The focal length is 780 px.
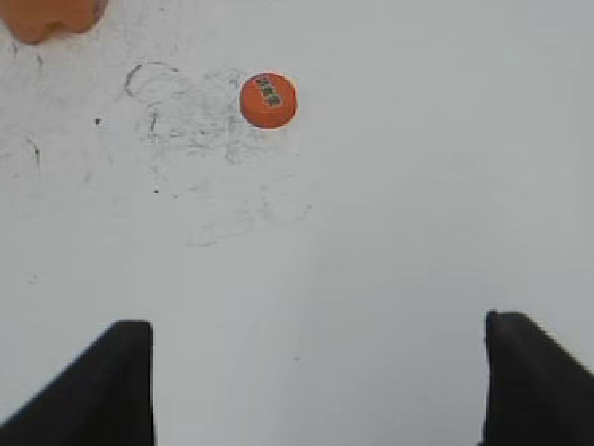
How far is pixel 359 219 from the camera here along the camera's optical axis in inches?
14.91

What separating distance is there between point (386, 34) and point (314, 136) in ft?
0.279

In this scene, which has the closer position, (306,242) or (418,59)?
(306,242)

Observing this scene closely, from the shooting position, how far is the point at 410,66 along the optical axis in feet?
1.419

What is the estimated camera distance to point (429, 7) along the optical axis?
457 millimetres

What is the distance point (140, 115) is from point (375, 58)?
132 millimetres

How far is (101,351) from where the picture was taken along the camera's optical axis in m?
0.107

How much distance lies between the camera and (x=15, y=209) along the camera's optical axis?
1.247 ft

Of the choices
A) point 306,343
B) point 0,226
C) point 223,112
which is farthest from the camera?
point 223,112

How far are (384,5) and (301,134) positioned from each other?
0.355 feet

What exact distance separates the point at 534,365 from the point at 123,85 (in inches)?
14.13

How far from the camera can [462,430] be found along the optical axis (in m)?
0.325

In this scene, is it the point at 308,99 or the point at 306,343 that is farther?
the point at 308,99

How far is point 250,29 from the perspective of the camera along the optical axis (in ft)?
1.465

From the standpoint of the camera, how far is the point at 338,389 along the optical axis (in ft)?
1.094

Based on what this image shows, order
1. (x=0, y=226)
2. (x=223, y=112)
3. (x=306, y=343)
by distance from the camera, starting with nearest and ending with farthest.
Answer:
(x=306, y=343) → (x=0, y=226) → (x=223, y=112)

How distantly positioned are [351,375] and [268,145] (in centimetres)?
13.0

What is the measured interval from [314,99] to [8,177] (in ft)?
0.522

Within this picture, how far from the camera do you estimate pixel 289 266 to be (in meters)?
0.365

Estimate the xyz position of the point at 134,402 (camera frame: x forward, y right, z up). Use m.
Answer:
(0.106, -0.022, -0.024)

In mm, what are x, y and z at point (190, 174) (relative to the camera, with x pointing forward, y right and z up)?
(392, -53, 24)

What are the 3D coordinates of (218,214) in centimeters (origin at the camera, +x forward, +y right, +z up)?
(38.0, -3.8, 0.4)

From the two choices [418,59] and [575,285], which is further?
[418,59]
